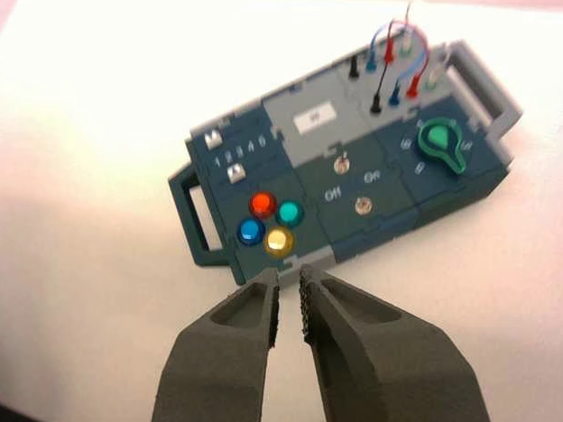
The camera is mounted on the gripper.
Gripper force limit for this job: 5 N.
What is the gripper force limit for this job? 5 N.
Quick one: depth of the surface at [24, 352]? 52.5 centimeters
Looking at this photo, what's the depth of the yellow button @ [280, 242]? 41.1 centimeters
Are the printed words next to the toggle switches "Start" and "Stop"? No, the printed words are "On" and "Off".
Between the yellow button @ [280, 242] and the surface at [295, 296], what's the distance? 10.6 centimeters
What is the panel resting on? A plain, pale surface.
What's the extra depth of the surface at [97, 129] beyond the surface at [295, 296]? 13.8 centimeters
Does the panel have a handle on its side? Yes, it does.
